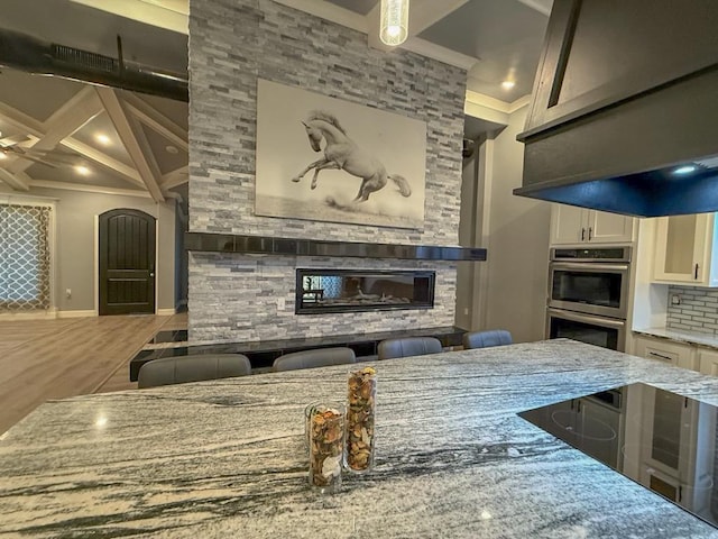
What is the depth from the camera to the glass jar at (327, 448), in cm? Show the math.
Edge pixels: (325, 407), (325, 491)
Physical span across the line of sight ≈ 17.4 cm
Span in pixels = 491 − 407 = 84 px
Focal length ≈ 340 px
Distance = focal length × physical span / span in pixels = 340 × 17.4 / 84 = 70.4 cm
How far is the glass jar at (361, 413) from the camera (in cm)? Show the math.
Edge pixels: (363, 368), (358, 473)
Physical span across the line of sight ≈ 24.2 cm
Span in pixels = √((363 − 358)² + (473 − 368)²) = 105 px
Distance = focal length × physical span / span in pixels = 340 × 24.2 / 105 = 78.4 cm
